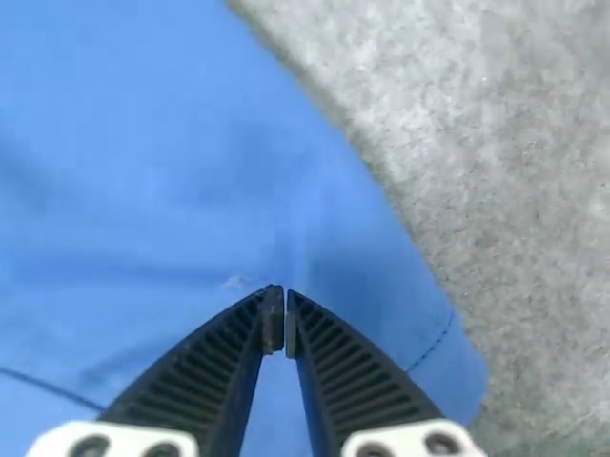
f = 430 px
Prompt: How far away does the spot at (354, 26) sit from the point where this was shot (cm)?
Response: The spot at (354, 26) sits about 12.7cm away.

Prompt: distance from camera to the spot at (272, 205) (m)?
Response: It's about 0.132m away.

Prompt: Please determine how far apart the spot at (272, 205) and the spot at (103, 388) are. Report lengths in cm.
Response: Looks like 8.5cm.

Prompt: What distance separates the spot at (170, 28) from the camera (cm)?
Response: Somewhere near 12.2cm.

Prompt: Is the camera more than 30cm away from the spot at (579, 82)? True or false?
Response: False.

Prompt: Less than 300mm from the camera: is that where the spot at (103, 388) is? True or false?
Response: True.

